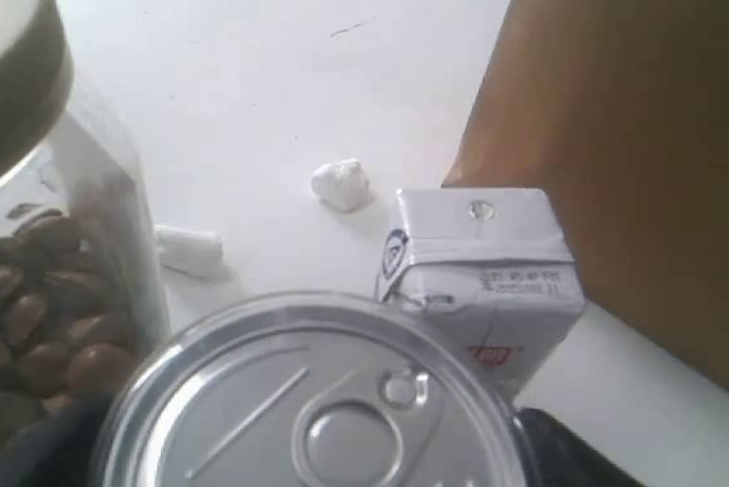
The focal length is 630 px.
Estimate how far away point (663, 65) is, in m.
0.201
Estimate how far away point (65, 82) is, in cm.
12.8
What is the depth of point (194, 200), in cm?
30.7
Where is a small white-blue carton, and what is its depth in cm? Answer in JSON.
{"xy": [480, 274], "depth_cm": 15.8}
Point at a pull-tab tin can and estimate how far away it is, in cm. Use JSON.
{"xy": [314, 462], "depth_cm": 9.1}
